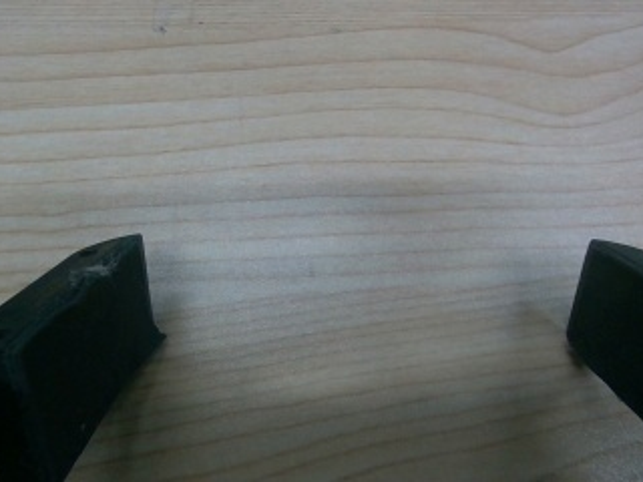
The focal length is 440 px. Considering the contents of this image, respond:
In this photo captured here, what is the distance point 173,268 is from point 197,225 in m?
0.01

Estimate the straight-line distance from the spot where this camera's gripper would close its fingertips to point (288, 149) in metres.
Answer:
0.04

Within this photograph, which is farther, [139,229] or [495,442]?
[139,229]

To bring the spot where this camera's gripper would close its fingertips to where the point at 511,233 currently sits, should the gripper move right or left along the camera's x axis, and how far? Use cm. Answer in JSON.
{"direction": "right", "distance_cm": 3.8}

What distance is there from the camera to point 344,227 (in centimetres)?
11.0

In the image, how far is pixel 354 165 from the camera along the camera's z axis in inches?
4.62

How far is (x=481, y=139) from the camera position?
0.12 metres

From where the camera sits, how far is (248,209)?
0.11 metres

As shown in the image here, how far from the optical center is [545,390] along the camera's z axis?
0.304 feet

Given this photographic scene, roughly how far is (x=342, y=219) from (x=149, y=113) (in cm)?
6.4

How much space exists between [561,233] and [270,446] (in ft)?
0.28

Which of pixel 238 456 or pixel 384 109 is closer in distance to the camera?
pixel 238 456

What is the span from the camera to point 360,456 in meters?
0.09

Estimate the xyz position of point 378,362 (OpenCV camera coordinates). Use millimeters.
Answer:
(13, 27, 96)

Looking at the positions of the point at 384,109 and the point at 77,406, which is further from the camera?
the point at 384,109

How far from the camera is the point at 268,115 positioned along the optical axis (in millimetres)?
124

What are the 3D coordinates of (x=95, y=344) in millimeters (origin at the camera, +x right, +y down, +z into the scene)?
(-36, 16, 68)

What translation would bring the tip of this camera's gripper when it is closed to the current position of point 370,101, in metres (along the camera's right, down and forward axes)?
(0.005, -0.048, 0.013)

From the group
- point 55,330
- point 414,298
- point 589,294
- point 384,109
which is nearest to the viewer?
point 55,330

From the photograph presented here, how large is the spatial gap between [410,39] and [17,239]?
0.12m

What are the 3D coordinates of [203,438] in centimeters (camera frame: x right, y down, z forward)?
(-2.4, 4.1, 8.9)

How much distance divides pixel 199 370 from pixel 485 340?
0.209ft

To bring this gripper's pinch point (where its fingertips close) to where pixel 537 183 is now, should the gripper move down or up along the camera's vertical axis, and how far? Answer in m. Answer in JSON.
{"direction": "up", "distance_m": 0.023}

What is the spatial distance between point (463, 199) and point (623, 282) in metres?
0.05

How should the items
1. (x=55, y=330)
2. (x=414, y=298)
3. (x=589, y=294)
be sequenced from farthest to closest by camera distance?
(x=414, y=298) > (x=589, y=294) > (x=55, y=330)

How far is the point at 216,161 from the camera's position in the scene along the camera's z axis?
0.12 meters

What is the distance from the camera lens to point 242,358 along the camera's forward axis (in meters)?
0.10
